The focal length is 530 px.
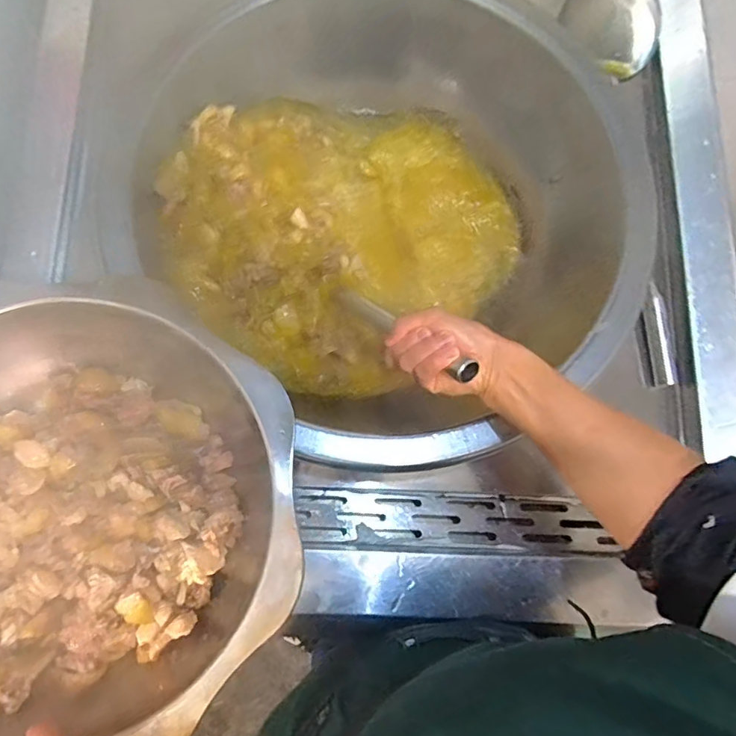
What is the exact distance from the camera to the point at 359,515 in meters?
0.568

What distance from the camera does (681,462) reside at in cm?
42.2

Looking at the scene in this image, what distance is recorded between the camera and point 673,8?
718 mm

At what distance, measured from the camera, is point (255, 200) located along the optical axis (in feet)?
2.159

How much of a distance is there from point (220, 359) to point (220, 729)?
47.95 inches

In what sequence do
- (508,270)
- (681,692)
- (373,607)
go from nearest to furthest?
(681,692)
(373,607)
(508,270)

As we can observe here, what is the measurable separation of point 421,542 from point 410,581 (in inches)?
2.64

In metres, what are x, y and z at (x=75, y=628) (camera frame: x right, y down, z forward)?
(-0.250, 0.223, 0.418)

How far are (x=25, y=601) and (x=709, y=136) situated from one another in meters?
0.866

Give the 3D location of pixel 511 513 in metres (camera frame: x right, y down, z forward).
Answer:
(0.151, 0.158, 0.581)

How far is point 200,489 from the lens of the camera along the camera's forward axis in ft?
1.549

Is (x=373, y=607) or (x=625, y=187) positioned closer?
(x=373, y=607)

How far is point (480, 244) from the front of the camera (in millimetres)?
726

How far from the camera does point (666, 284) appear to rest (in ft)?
2.134

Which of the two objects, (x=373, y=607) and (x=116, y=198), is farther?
(x=116, y=198)

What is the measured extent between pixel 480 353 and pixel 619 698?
31.3 cm

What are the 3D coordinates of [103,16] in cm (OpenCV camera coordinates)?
(-33.7, -44.3, 67.4)

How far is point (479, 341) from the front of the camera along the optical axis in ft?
1.633

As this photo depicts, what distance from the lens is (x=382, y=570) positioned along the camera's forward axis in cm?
50.4

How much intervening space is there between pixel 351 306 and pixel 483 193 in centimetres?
24.9

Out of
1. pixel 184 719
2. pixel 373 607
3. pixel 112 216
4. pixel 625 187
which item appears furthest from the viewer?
pixel 625 187

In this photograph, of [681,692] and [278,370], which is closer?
[681,692]

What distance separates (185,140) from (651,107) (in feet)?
1.911
